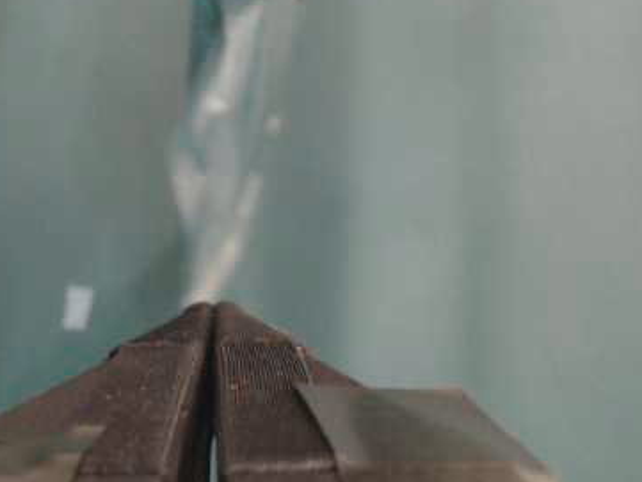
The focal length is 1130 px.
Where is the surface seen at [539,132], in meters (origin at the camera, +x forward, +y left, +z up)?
(0.445, -0.084, 0.042)

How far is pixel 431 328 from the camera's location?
380mm

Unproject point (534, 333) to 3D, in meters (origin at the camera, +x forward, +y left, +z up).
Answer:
(0.386, -0.072, -0.031)

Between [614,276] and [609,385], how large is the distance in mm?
46

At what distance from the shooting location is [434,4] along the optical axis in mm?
482

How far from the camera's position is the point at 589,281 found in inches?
15.87

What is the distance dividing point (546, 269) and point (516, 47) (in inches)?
4.47

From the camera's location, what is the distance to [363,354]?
1.213 feet

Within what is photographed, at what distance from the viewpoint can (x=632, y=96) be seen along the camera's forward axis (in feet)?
1.528

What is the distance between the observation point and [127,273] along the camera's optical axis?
37.5cm

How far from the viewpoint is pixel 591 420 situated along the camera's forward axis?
14.50 inches

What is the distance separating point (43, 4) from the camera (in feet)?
1.461

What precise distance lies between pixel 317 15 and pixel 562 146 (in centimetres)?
11.2

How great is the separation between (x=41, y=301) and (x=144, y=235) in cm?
4.4

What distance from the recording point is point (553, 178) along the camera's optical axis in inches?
16.97

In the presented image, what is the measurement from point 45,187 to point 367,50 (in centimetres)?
14.5

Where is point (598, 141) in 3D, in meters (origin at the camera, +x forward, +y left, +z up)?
(0.447, -0.107, 0.038)

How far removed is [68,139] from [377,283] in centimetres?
12.3
